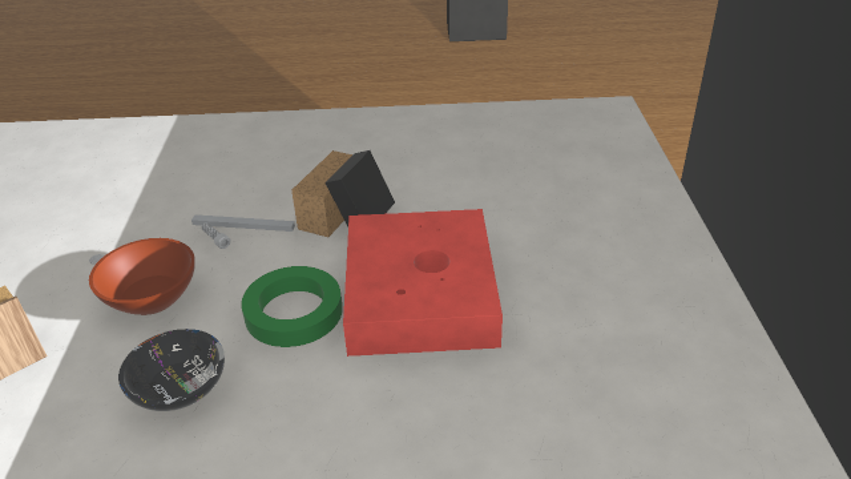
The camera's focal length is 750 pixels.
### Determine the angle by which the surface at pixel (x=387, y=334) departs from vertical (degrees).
0

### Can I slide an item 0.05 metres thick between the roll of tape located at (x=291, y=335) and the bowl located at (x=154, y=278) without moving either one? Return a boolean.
True

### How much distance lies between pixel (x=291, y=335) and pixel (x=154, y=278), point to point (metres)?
0.22

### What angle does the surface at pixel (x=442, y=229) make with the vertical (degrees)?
90

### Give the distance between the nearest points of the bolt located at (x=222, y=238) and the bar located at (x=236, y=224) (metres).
0.01

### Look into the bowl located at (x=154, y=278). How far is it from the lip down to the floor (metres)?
0.04

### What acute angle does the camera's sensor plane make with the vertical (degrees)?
37

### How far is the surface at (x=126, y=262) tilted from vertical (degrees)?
30

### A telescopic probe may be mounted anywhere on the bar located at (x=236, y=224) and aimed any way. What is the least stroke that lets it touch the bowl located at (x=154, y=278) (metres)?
0.10

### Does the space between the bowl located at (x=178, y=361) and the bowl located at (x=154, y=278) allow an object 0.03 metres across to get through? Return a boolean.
True

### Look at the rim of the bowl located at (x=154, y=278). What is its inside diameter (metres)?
0.11

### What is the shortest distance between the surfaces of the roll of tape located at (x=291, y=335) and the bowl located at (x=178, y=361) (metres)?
0.05

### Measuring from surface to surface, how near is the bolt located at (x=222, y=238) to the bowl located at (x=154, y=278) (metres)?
0.06

